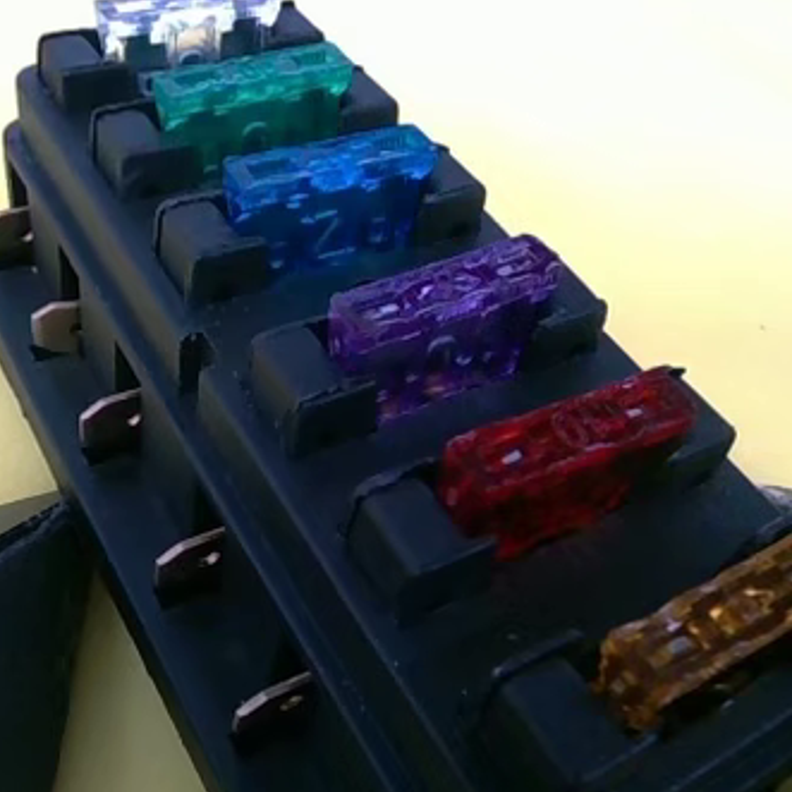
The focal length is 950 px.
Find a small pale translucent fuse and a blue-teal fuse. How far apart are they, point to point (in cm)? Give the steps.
Small pale translucent fuse: at (175, 27), depth ≈ 11.0 cm
Blue-teal fuse: at (333, 197), depth ≈ 9.2 cm
Difference in the image plane ≈ 3.1 cm
Depth difference = 11.0 - 9.2 = 1.8 cm
Straight-line distance = √(difference in the image plane² + depth difference²) = √(3.1² + 1.8²) = 3.6 cm
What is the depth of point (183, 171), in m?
0.10
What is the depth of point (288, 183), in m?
0.09
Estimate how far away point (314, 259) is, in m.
0.10
